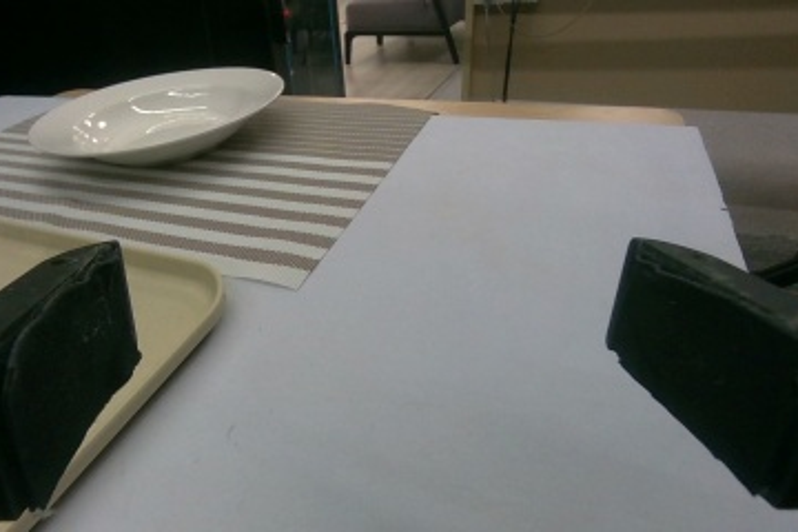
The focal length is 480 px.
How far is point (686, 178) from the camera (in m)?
0.29
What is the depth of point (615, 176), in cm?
29.8
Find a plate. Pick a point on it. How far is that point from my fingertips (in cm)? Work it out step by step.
Where the fingertips would meet: at (374, 294), depth: about 11.2 cm
Plate: at (145, 123), depth: about 45.9 cm
Forward = object depth - fingertip depth = 45.9 - 11.2 = 34.7 cm
Right of the fingertips: about -19.1 cm
Down from the fingertips: about -14.3 cm
Distance = sqrt(forward^2 + right^2 + down^2) = sqrt(34.7^2 + (-19.1)^2 + (-14.3)^2) = 42.1 cm
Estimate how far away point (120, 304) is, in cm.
8.4
